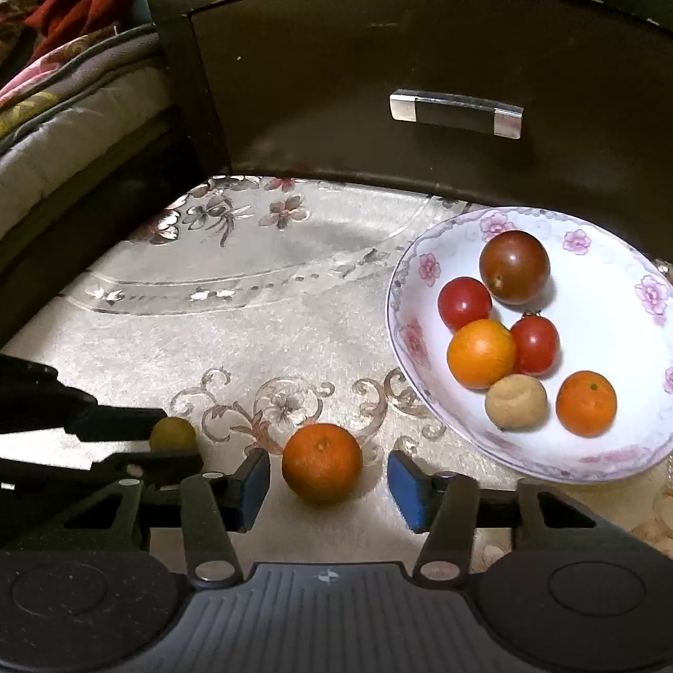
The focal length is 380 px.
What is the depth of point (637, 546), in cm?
5.0
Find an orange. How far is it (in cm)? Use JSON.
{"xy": [321, 462], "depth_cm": 13.2}
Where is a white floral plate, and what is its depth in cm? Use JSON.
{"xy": [649, 331], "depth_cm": 16.8}
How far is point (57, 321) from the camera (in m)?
0.254
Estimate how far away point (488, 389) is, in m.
0.175
